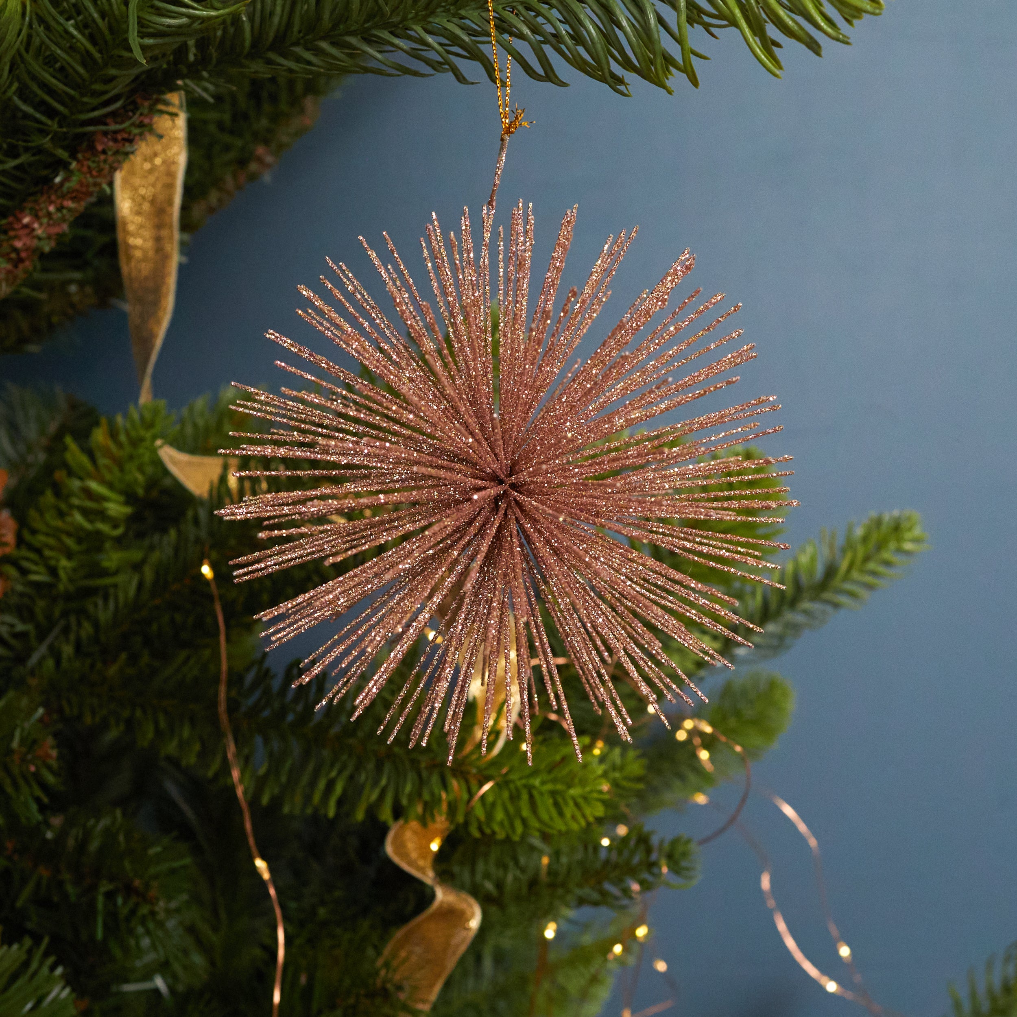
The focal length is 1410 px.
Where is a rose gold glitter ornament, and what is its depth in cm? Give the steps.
Position in the image: (505, 481)
Edge pixels: (236, 562), (775, 405)
Span in the image = √((775 − 236)² + (562 − 405)²) = 561 px
Real span ≈ 11.5 cm
Depth = focal length × real span ÷ span in the image = 1410 × 11.5 ÷ 561 = 28.9 cm
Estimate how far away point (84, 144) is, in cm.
31.3
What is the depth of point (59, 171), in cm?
31.5
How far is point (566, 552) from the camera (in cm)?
28.5
